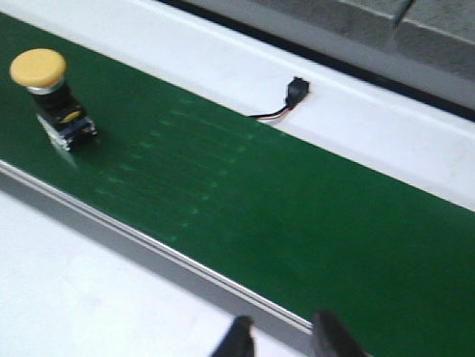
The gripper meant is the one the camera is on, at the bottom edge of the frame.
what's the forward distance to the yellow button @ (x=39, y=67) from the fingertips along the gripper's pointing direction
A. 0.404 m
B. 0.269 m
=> B
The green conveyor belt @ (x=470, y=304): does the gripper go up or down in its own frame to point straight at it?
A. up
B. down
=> B
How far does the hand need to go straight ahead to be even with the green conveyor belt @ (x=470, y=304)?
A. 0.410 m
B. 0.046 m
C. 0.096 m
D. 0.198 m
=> D
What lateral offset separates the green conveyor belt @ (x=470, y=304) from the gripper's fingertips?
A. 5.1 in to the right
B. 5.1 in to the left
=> A
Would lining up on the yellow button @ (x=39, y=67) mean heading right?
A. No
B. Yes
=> A
